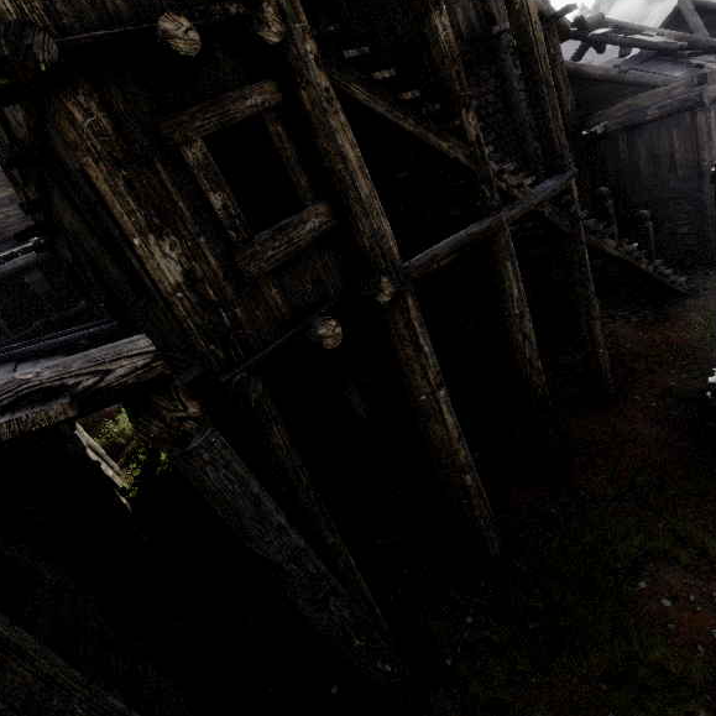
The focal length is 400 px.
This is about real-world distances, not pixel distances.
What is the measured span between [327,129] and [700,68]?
46.6 ft

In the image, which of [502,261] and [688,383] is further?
[688,383]

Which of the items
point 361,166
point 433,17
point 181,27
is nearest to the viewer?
point 181,27

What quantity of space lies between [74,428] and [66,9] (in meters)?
10.3

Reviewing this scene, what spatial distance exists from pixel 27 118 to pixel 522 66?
6.98 m

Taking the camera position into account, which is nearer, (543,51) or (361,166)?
(361,166)

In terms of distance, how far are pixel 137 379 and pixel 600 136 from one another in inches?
631

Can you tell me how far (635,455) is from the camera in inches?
290

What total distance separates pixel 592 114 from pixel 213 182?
14.8m

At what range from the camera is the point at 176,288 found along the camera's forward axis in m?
3.66

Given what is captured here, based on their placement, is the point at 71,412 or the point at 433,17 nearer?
the point at 71,412

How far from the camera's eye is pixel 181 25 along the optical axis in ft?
10.9

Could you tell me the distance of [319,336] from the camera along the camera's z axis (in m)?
4.08

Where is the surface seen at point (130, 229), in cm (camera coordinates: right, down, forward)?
(-196, -110, 351)

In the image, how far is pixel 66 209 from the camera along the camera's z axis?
535cm

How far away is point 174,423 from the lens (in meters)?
3.46

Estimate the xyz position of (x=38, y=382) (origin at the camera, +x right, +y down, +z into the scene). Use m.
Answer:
(-2.20, 0.18, 2.81)

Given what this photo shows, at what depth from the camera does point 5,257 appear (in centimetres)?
1667

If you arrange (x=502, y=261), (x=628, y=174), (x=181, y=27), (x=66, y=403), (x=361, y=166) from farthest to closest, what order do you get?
(x=628, y=174) → (x=502, y=261) → (x=361, y=166) → (x=181, y=27) → (x=66, y=403)

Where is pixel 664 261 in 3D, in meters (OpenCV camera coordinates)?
(10.54, -3.30, 13.34)

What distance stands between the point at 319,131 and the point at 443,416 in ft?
12.4

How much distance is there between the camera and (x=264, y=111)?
162 inches

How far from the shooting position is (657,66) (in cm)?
1221
